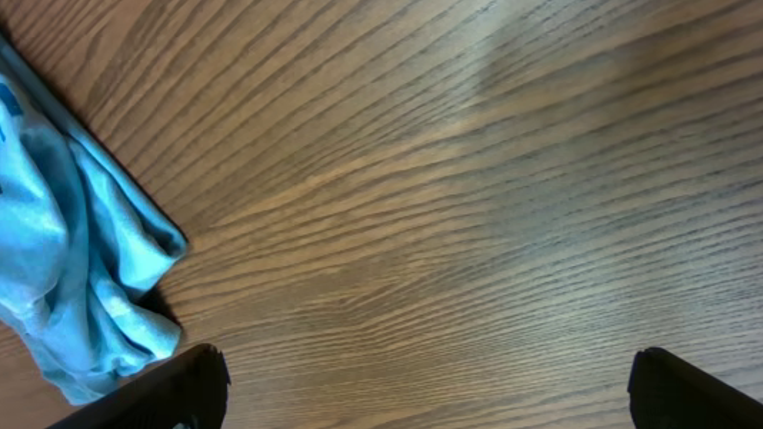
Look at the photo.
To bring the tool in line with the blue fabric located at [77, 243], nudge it left.
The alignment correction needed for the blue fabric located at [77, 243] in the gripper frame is 216 mm left and 70 mm down.
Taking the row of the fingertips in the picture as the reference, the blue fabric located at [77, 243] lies above it.
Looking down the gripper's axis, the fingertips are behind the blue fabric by 173 mm.
